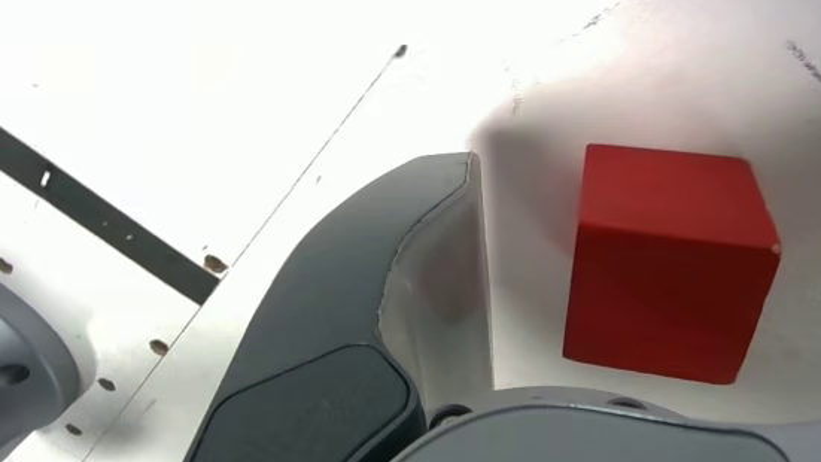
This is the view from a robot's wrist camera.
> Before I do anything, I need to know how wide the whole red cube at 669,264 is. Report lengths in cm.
4.0 cm
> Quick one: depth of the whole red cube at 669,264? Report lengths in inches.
4.7 in
